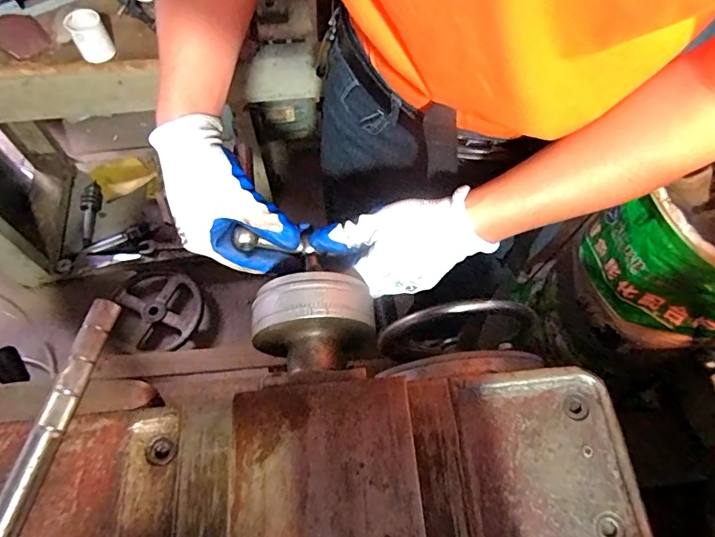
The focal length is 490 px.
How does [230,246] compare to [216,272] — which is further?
[216,272]

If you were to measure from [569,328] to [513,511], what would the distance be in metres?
0.877

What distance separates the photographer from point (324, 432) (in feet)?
1.107

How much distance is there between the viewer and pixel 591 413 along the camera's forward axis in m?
0.367

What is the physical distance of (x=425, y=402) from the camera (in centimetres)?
36.5

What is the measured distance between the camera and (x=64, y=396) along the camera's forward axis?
1.176 feet

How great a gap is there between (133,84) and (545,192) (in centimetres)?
83.3

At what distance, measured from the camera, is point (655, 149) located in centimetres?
34.4

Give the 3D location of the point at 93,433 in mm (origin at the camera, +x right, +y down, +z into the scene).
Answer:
(-189, 118, 361)

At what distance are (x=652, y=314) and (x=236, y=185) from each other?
878 millimetres

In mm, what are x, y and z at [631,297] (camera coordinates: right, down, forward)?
(541, 57, 931)

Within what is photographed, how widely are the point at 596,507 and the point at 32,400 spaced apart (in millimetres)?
419

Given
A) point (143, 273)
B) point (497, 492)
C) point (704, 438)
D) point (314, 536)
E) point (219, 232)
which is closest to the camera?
point (314, 536)

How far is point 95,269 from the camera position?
1428 mm

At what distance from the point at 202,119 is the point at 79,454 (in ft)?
0.868

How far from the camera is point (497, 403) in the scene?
0.373 m

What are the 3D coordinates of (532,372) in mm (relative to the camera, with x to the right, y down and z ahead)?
(139, 82, 380)

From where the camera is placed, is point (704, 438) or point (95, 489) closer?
point (95, 489)

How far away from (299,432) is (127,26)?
85.7 cm

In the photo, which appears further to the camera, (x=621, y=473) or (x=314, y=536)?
(x=621, y=473)

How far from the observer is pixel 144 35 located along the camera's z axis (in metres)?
0.890

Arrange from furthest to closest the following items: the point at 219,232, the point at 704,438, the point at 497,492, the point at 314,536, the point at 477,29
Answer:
the point at 704,438
the point at 219,232
the point at 497,492
the point at 314,536
the point at 477,29

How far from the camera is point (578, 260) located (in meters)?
1.048
